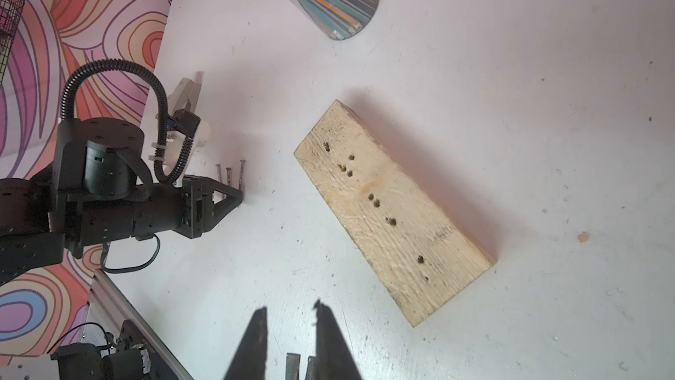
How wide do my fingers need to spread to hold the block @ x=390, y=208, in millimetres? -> 79 millimetres
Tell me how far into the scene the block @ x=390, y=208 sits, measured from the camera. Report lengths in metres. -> 0.273 metres
